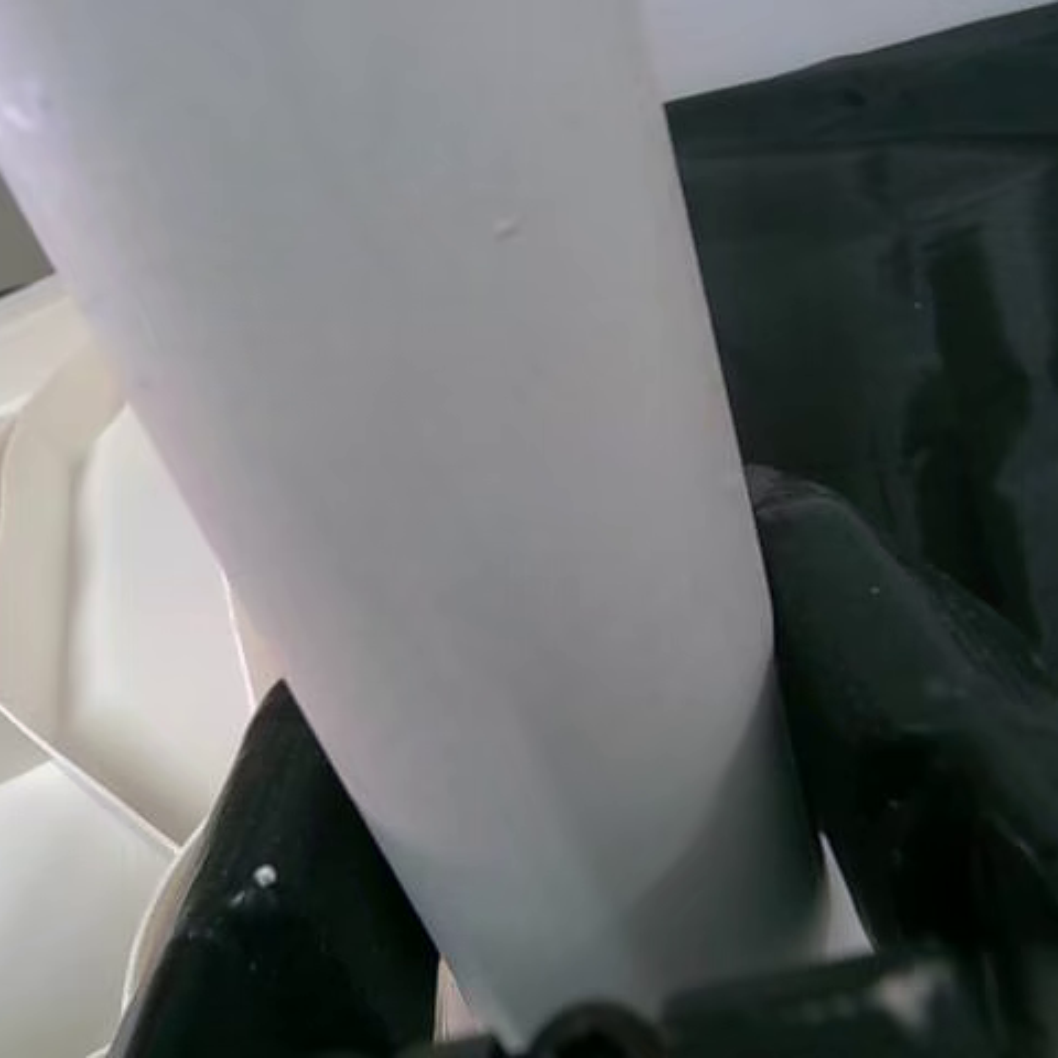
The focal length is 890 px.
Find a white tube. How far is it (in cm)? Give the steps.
Location: (371, 243)
Edge pixels: (219, 554), (698, 285)
Size in pixels = sqrt((698 - 219)**2 + (554 - 285)**2) = 549 px
Real size ~ 3.6 cm
Depth = focal length * real size / size in pixels = 890 * 3.6 / 549 = 5.8 cm
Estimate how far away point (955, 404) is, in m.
0.223
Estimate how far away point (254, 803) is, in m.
0.063
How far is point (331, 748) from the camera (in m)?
0.061
